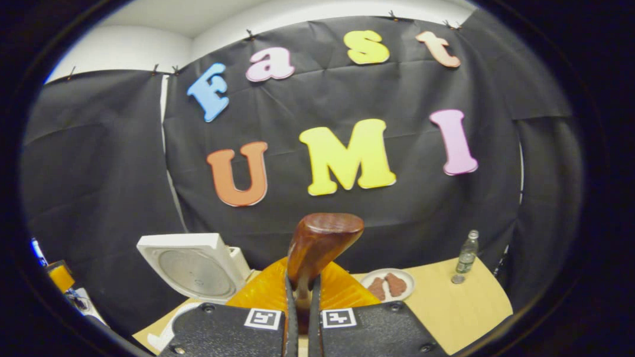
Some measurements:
What's the as-the-crow-flies distance from the spot at pixel column 434, row 247 to the open cooker lid @ column 189, row 267? No need to be exact. Write numbers in words.
Answer: ninety-two centimetres
Which is the more faraway one, the open cooker lid @ column 189, row 267 or the spot at pixel column 415, row 232?
Answer: the spot at pixel column 415, row 232
how far the spot at pixel column 395, row 66 from the spot at pixel column 415, row 232
No need to be exact. Write numbers in words.
Answer: eighty-five centimetres
